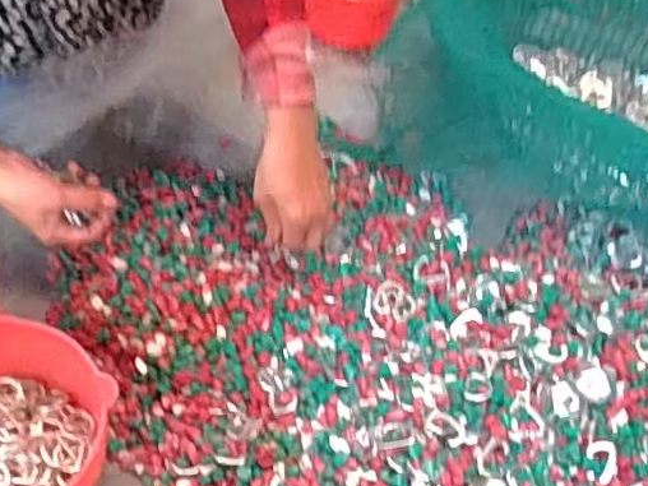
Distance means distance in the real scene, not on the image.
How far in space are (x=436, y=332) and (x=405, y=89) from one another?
302mm

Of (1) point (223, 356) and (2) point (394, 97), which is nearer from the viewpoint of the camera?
(1) point (223, 356)

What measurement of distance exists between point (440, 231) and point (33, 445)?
0.491 metres

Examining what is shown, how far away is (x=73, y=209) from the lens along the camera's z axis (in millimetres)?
700

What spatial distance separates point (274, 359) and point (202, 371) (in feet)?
0.236

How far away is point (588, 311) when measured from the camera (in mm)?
774

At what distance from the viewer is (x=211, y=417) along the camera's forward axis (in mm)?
672

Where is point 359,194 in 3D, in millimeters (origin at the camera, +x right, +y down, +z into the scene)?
(41, -53, 887)

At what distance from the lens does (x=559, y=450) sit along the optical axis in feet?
2.247

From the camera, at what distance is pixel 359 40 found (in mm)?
1017

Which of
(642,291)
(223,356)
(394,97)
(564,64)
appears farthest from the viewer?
(564,64)

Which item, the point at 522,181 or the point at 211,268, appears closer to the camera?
the point at 211,268

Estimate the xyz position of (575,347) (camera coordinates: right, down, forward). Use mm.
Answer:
(255, 108, 740)

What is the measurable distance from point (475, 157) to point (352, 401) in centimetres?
37.1

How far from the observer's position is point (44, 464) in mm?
642

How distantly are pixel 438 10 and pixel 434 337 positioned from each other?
14.47 inches

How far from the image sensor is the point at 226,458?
0.651 m

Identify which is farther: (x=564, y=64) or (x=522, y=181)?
(x=564, y=64)

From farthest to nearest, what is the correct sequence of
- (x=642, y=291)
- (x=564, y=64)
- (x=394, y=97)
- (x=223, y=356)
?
(x=564, y=64), (x=394, y=97), (x=642, y=291), (x=223, y=356)

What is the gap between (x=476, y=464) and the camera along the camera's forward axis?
24.89 inches

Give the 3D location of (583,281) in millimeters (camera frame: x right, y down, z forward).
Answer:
(282, 45, 805)

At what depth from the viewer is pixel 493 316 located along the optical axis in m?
0.780

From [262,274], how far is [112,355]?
174mm
